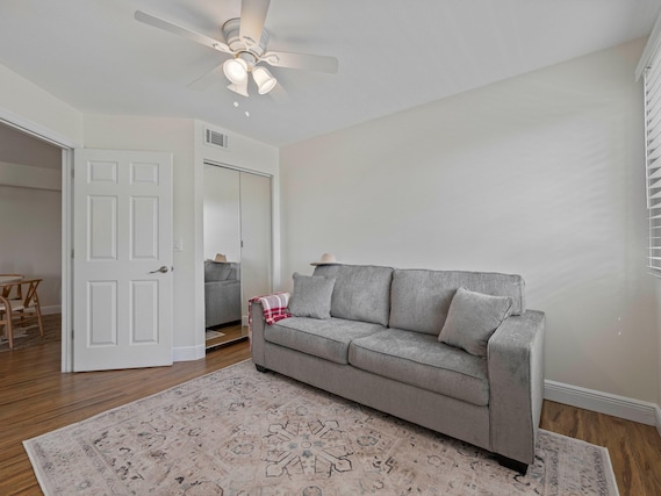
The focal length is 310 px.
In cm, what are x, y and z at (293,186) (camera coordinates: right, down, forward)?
(-47, -81, 415)

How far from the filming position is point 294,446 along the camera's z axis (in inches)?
72.1

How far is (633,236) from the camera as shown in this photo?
1.98 m

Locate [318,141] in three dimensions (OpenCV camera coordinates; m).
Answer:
(-0.13, -1.31, 3.86)

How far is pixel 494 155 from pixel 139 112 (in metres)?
3.36

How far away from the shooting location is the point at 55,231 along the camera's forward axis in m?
5.74

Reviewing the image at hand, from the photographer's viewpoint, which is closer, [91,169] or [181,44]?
[181,44]

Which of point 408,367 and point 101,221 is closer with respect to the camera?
point 408,367

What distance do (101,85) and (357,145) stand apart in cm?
232

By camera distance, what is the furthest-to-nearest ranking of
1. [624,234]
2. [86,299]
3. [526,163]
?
[86,299], [526,163], [624,234]

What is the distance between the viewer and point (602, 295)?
6.84ft

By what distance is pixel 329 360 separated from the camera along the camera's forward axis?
235cm

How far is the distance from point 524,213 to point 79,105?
13.2 feet

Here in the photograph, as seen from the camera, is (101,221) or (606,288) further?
(101,221)

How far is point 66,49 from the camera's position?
2.18 metres

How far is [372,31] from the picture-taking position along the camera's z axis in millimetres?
1945

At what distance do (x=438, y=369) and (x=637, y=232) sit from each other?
162 centimetres

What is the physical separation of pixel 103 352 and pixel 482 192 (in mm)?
3782

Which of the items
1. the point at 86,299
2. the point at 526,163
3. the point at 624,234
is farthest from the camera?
the point at 86,299

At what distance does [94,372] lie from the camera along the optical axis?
10.1ft

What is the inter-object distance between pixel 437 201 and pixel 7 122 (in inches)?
136

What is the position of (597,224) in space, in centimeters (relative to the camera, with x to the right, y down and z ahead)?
(186, -16, 210)

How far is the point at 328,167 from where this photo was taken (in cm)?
377
